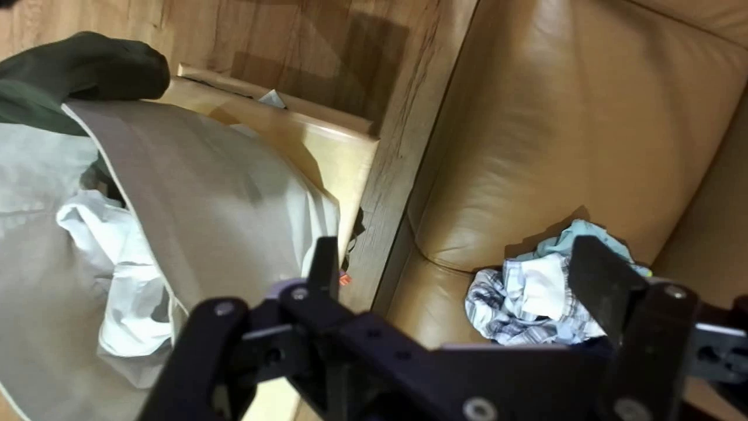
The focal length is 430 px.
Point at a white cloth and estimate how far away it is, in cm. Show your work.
Pixel: (102, 227)
Opposite edges: (89, 190), (146, 355)
Apparent size = √((146 − 89)² + (355 − 190)²) = 175 px
Physical size ≈ 26.8 cm
Distance from the camera = focal length × physical size / apparent size = 430 × 26.8 / 175 = 65.9 cm
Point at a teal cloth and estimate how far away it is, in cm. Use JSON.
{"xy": [557, 244], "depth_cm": 85.1}
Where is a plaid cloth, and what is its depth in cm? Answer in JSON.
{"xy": [507, 325], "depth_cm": 86.1}
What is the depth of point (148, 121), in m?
0.554
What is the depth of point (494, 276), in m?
0.880
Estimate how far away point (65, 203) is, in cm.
62.7
